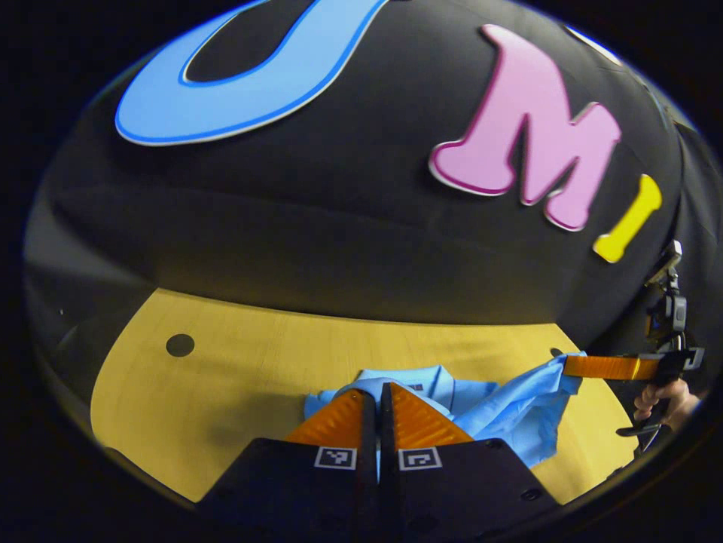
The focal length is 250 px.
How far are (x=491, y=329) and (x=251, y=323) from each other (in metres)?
0.526

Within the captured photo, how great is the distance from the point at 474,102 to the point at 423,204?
14.7cm

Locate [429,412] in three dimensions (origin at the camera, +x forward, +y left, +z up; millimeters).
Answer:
(94, -31, -77)

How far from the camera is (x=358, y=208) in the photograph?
9.92 inches

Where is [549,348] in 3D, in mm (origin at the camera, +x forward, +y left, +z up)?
(468, -498, -233)

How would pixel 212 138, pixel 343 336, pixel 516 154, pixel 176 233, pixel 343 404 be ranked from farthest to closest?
1. pixel 343 336
2. pixel 176 233
3. pixel 516 154
4. pixel 212 138
5. pixel 343 404

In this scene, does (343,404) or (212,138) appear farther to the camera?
(212,138)

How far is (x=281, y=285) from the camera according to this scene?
34.0cm

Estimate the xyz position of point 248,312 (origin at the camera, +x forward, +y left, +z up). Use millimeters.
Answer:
(419, 218, -87)

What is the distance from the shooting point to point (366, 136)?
0.194m

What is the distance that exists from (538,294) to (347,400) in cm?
48.9

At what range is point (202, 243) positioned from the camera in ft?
0.860

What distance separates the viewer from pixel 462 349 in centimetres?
43.3

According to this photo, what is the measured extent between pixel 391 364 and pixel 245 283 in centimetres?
27.7

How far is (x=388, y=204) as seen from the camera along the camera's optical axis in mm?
251

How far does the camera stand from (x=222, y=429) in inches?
8.28

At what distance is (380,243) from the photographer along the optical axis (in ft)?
0.953

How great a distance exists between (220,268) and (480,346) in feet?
1.677

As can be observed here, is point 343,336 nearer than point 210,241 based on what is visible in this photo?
No

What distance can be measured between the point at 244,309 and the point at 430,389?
14.62 inches

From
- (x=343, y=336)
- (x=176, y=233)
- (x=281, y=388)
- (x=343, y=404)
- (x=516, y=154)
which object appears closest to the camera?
(x=343, y=404)

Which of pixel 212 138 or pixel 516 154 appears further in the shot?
pixel 516 154

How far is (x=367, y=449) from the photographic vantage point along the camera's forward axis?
0.066 meters
